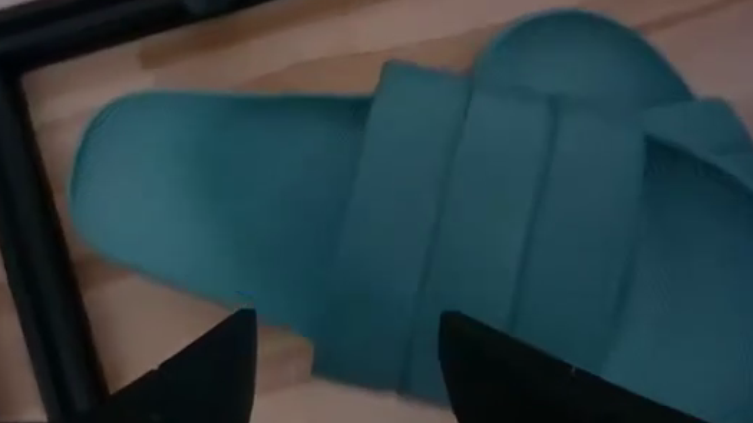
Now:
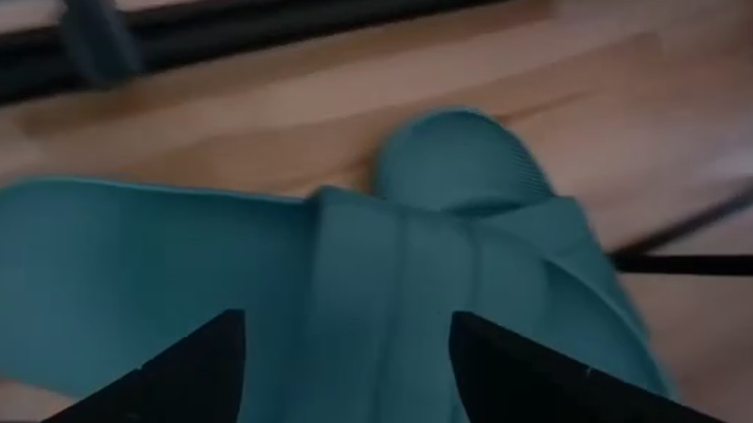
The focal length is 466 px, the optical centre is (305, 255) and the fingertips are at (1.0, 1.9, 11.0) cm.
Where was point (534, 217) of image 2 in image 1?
[667, 116]
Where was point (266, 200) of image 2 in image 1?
[337, 96]
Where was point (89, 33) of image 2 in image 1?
out of view
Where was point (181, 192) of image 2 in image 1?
[262, 98]
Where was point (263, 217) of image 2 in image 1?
[337, 115]
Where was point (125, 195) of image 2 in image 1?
[217, 105]
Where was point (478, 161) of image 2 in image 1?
[595, 63]
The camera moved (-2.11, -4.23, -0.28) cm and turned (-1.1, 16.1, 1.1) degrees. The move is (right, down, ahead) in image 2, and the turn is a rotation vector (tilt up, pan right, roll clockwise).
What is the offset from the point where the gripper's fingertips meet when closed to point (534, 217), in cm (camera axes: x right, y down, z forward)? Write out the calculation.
Same point in image 1: (667, 116)
Lens distortion: small
With the camera's turn undone = (667, 116) rotated by (1.1, -16.1, -1.1) degrees = (490, 123)
Disparity in y = 123 - 217 = -94 px
Pixels from centre = 123 - 255 = -132 px
Depth = (focal length × move down - pixels from centre × move ahead) / disparity = (466 × (-4.23) - (-132) × (-0.28)) / (-94) = (-1971.18 - 36.96) / (-94) = -2008.14 / (-94) = 21.4 cm
Right of the camera = (x - centre x) × depth / focal length = (534 - 305) × 21.4 / 466 = 10.5 cm
Down from the camera = (y - centre y) × depth / focal length = (217 - 255) × 21.4 / 466 = -1.7 cm
Offset = (right, down, depth) - fingertips = (10.5, -1.7, 21.4) - (1.0, 1.9, 11.0) = (9.5, -3.6, 10.4) cm
Would the fingertips close on that exact spot? no
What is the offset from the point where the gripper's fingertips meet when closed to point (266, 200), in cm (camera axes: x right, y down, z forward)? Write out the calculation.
Same point in image 1: (337, 96)
Lens distortion: small
With the camera's turn undone = (337, 96) rotated by (1.1, -16.1, -1.1) degrees = (201, 83)
Disparity in y = 83 - 200 = -117 px
Pixels from centre = 83 - 255 = -172 px
Depth = (focal length × move down - pixels from centre × move ahead) / disparity = (466 × (-4.23) - (-172) × (-0.28)) / (-117) = (-1971.18 - 48.16) / (-117) = -2019.34 / (-117) = 17.3 cm
Right of the camera = (x - centre x) × depth / focal length = (266 - 305) × 17.3 / 466 = -1.4 cm
Down from the camera = (y - centre y) × depth / focal length = (200 - 255) × 17.3 / 466 = -2.0 cm
Offset = (right, down, depth) - fingertips = (-1.4, -2.0, 17.3) - (1.0, 1.9, 11.0) = (-2.4, -3.9, 6.3) cm
Would the fingertips close on that exact spot? no
